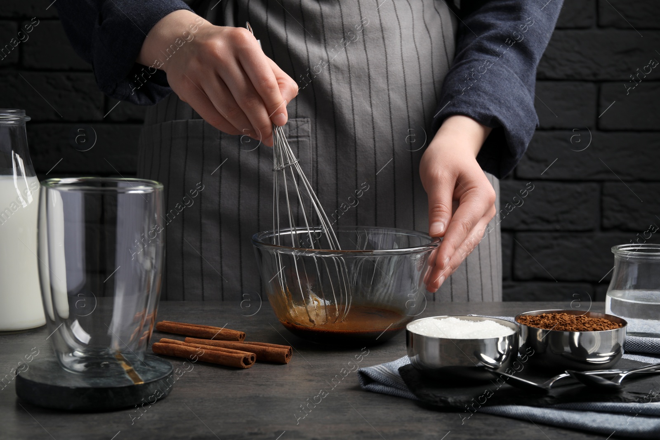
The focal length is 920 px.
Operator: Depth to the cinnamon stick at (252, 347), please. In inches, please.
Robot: Somewhere near 26.4 inches.
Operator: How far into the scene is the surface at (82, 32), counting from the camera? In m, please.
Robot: Looks like 0.903 meters.
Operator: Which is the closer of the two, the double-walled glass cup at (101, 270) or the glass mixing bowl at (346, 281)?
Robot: The nearer one is the double-walled glass cup.
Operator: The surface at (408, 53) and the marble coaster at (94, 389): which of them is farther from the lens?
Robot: Farther: the surface at (408, 53)
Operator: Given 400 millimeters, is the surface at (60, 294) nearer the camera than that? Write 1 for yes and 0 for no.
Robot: 0
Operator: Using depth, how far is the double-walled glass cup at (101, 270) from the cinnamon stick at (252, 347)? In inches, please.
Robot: I'd say 6.0 inches.
